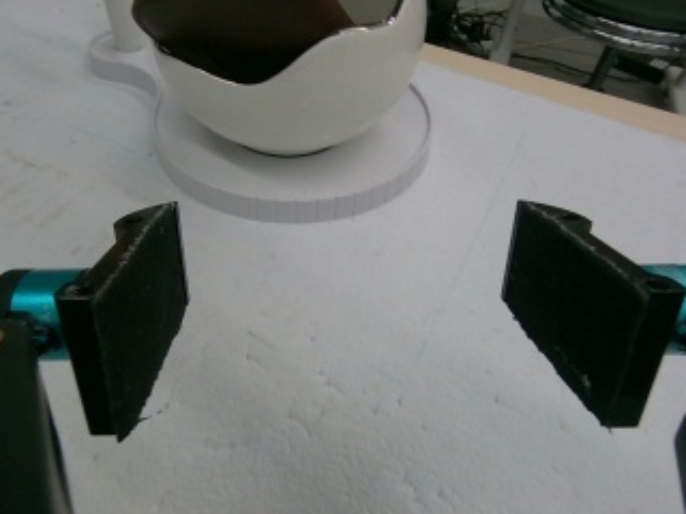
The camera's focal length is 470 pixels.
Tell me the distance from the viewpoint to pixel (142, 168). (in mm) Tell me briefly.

In camera coordinates, pixel (142, 168) has a depth of 256 mm.

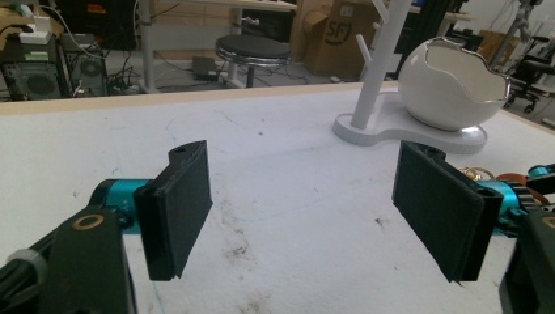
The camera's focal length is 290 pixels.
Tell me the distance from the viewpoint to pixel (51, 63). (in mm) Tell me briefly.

In camera coordinates, pixel (51, 63) has a depth of 1125 mm.

